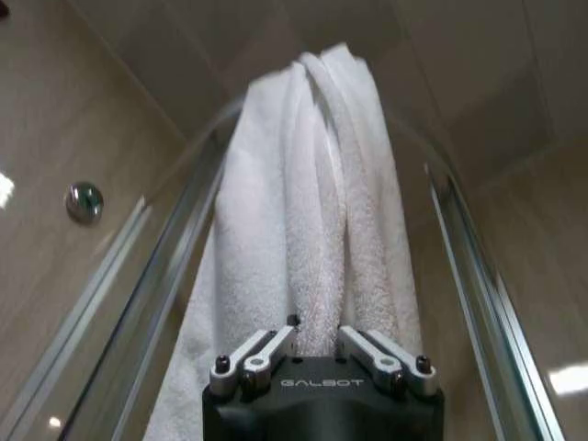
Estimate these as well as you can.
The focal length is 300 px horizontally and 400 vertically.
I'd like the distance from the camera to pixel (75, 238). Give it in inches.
33.0 in
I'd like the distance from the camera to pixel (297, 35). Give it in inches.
39.5 in
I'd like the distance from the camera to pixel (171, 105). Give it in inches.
46.9 in
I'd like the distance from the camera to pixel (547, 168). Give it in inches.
41.4 in
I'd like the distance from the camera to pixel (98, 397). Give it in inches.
16.5 in
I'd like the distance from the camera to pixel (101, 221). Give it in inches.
35.6 in
